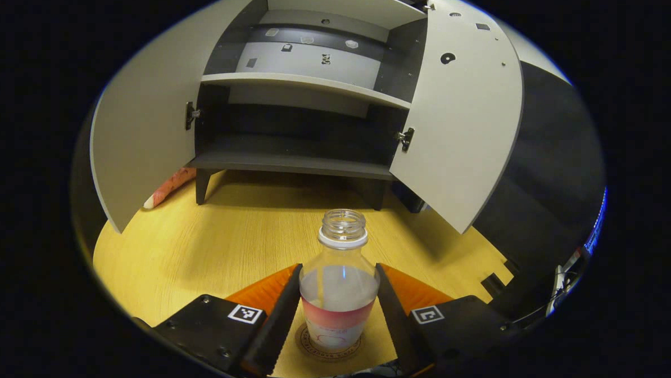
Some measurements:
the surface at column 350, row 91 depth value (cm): 31.0
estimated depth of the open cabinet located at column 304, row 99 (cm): 50.9
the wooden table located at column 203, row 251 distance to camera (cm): 23.4
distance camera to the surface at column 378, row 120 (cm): 49.4
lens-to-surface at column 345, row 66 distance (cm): 48.0
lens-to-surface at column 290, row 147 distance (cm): 43.3
